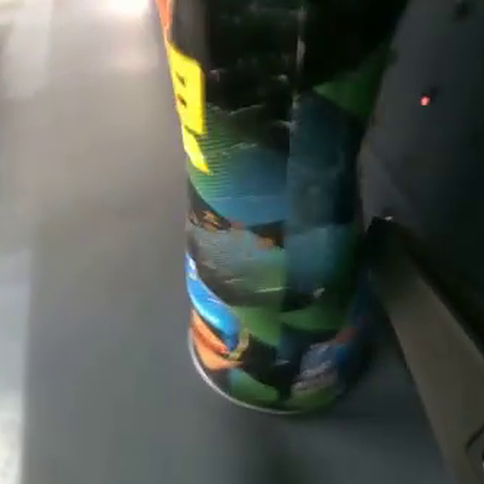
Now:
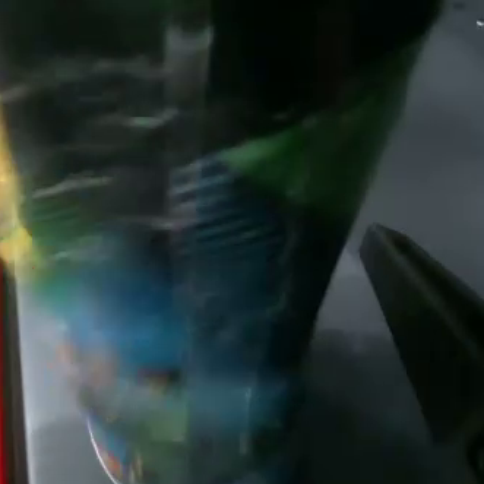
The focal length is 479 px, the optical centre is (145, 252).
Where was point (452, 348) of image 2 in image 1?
on the gripper
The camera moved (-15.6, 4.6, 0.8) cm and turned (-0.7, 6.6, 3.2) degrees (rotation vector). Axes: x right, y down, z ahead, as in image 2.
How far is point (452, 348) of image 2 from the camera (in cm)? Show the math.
In image 1: it moves with the camera, so can't triangulate
Estimated depth: about 8.3 cm
